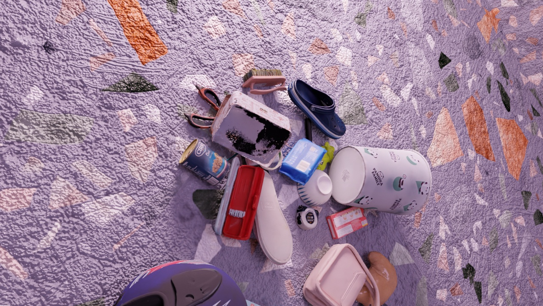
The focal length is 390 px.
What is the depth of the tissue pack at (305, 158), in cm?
118.2
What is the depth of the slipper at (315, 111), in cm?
125.8
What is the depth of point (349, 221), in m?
1.253
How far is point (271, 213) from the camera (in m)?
1.048
